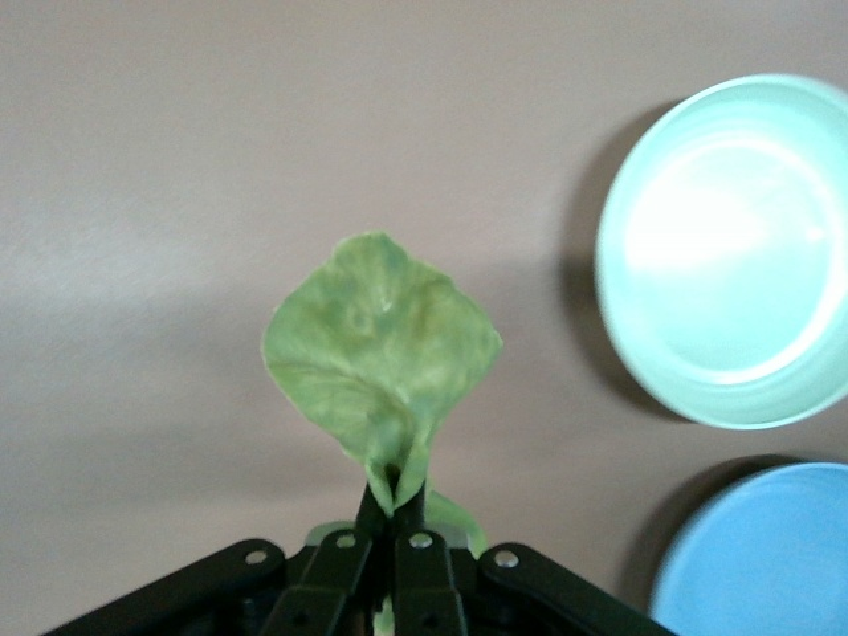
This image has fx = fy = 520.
1. Distance of the lettuce at column 382, row 355 from the lens (centimetres)?
about 14.9 centimetres
2. How far into the scene is the mint plate at column 728, row 252, counting from the camera (centimetres)?
about 30.7 centimetres
3. From this photo, how wide is the lettuce at column 382, row 355 (centimetres)?
about 5.9 centimetres
